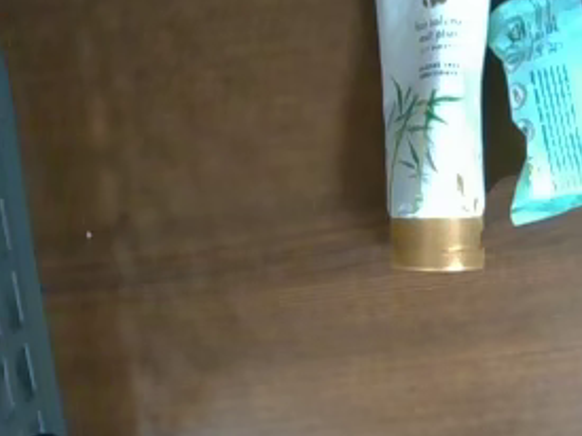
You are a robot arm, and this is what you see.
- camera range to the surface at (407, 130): 12.9 in
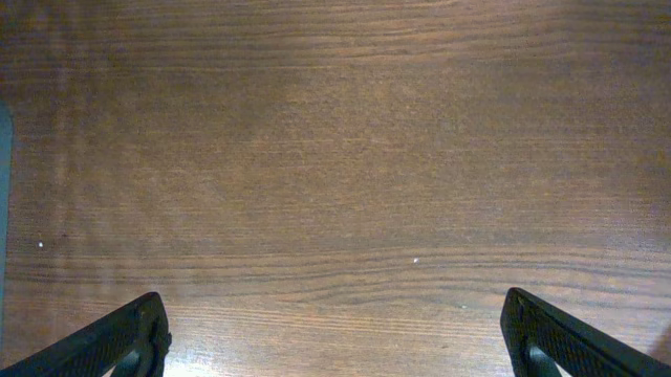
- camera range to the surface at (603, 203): 8.8 in
